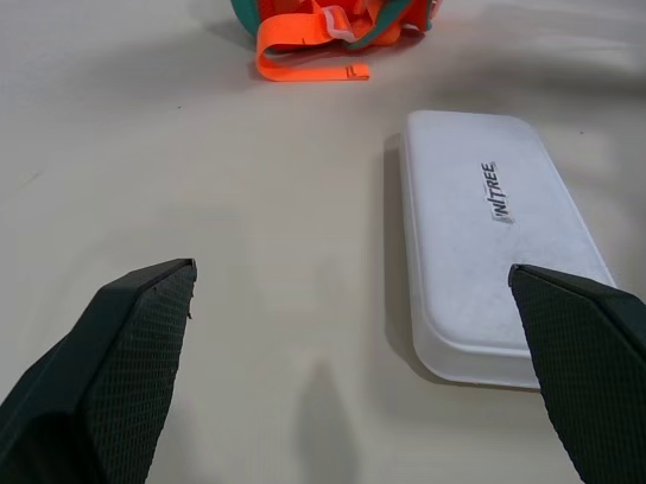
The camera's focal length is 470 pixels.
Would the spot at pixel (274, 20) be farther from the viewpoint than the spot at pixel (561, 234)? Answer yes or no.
yes
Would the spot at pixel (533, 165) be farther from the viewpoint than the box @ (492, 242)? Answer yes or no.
yes
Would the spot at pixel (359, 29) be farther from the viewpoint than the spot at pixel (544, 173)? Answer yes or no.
yes
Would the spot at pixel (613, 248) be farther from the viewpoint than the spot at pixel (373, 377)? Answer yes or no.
yes
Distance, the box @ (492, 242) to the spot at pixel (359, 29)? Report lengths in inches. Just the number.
10.2
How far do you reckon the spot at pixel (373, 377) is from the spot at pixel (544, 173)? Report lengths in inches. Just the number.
5.7
